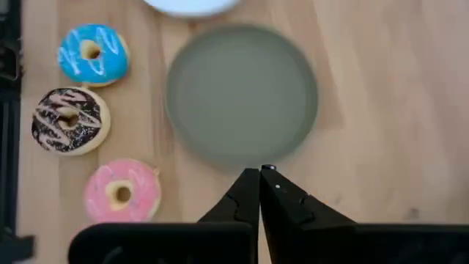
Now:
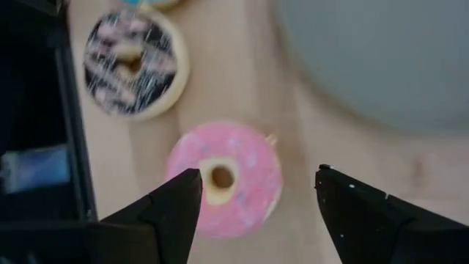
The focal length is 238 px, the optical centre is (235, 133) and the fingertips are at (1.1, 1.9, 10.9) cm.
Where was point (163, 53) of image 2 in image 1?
[93, 116]
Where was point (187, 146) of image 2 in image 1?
[102, 173]
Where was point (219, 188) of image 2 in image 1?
[120, 200]
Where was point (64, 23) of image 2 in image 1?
[19, 86]
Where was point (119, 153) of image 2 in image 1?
[48, 179]
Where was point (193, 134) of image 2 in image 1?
[107, 166]
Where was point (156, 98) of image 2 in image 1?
[85, 142]
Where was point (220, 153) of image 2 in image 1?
[123, 178]
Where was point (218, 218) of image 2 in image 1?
[116, 218]
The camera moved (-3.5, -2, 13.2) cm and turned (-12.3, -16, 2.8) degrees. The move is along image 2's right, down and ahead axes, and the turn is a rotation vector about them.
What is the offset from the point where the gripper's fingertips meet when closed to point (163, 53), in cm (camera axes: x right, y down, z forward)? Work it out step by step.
In image 1: (93, 116)
Lens distortion: small
Corrected for the turn = (93, 116) rotated by (12.3, 16, -2.8) degrees = (167, 73)
Parallax in y = 73 - 53 = 20 px
Pixels from centre = 73 - 133 = -60 px
Depth = (focal length × move down - pixels from centre × move ahead) / parallax = (238 × (-2) - (-60) × 13.2) / 20 = (-476 - (-792)) / 20 = 316 / 20 = 15.8 cm
Right of the camera = (x - centre x) × depth / focal length = (163 - 235) × 15.8 / 238 = -4.8 cm
Down from the camera = (y - centre y) × depth / focal length = (53 - 133) × 15.8 / 238 = -5.3 cm
From the fingertips = (right, down, depth) - fingertips = (-4.8, -5.3, 15.8) - (1.1, 1.9, 10.9) = (-5.9, -7.2, 4.9) cm
Between the fingers? no
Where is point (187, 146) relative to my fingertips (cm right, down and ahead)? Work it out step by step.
In image 1: (102, 173)
Lens distortion: small
Corrected for the turn = (102, 173) rotated by (12.3, 16, -2.8) degrees = (181, 124)
Parallax in y = 124 - 146 = -22 px
Pixels from centre = 124 - 133 = -9 px
Depth = (focal length × move down - pixels from centre × move ahead) / parallax = (238 × (-2) - (-9) × 13.2) / (-22) = (-476 - (-118.8)) / (-22) = -357.2 / (-22) = 16.2 cm
Right of the camera = (x - centre x) × depth / focal length = (187 - 235) × 16.2 / 238 = -3.3 cm
Down from the camera = (y - centre y) × depth / focal length = (146 - 133) × 16.2 / 238 = 0.9 cm
From the fingertips = (right, down, depth) - fingertips = (-3.3, 0.9, 16.2) - (1.1, 1.9, 10.9) = (-4.4, -1.0, 5.3) cm
Between the fingers? no
